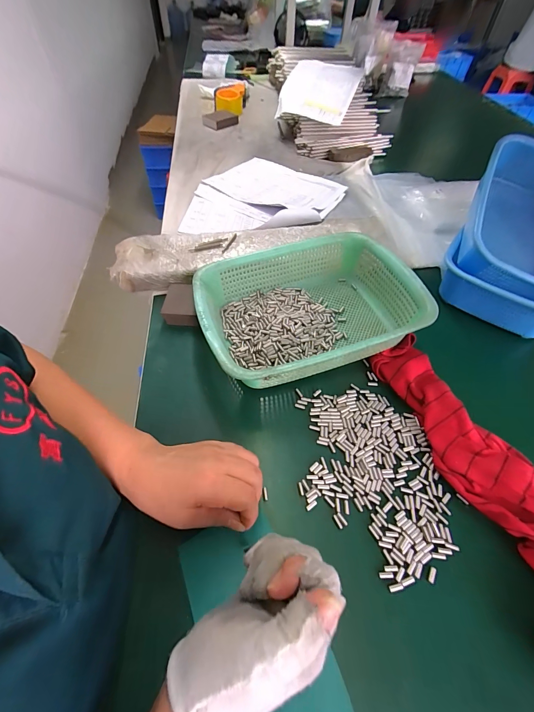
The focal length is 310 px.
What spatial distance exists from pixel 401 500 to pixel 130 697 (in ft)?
0.94

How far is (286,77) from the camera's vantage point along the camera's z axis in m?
0.95

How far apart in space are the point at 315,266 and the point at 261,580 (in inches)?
17.54

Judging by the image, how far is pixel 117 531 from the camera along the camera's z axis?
10.31 inches

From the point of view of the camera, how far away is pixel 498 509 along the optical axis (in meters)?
0.31

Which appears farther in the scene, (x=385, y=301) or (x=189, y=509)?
(x=385, y=301)

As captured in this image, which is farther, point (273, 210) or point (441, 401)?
point (273, 210)

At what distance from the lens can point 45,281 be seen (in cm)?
137.7

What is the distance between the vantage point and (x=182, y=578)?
0.29m

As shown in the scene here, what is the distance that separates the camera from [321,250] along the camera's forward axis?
50.7cm

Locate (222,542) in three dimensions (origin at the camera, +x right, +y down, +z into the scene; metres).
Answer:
(-0.044, 0.187, 0.309)

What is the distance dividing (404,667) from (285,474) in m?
0.18

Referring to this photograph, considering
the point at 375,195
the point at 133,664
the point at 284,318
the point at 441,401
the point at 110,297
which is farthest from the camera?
the point at 110,297

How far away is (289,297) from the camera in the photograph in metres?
0.51

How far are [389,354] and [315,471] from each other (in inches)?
7.85

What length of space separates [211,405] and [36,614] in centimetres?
26.5

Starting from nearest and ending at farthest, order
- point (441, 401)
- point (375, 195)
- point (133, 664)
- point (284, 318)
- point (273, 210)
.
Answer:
point (133, 664), point (441, 401), point (284, 318), point (273, 210), point (375, 195)

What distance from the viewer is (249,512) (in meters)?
0.29

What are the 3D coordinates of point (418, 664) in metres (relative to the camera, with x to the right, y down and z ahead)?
(0.127, 0.258, 0.259)

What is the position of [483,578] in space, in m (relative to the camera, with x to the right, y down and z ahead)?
(0.206, 0.212, 0.294)

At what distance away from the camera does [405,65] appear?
1.23 metres

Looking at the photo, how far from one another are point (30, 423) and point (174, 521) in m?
0.15
